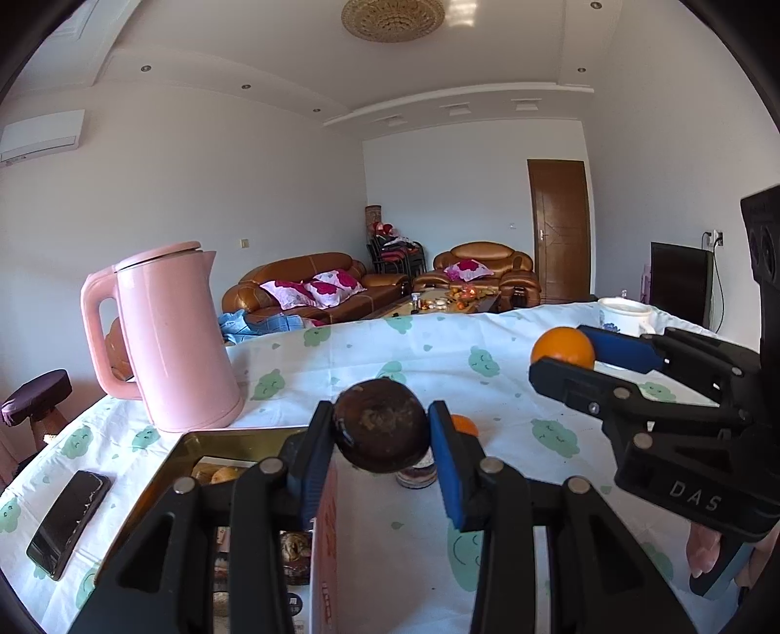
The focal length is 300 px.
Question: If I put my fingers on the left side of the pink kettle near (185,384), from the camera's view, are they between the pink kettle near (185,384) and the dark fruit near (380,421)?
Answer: No.

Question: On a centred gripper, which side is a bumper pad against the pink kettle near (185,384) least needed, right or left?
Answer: Right.

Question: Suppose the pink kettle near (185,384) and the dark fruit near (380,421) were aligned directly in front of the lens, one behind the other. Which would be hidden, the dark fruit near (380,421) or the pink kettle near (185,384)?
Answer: The pink kettle.

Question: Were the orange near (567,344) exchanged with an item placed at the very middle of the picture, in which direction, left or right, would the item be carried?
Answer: Right.

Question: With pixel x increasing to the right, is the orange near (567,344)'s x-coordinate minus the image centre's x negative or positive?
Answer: Positive.

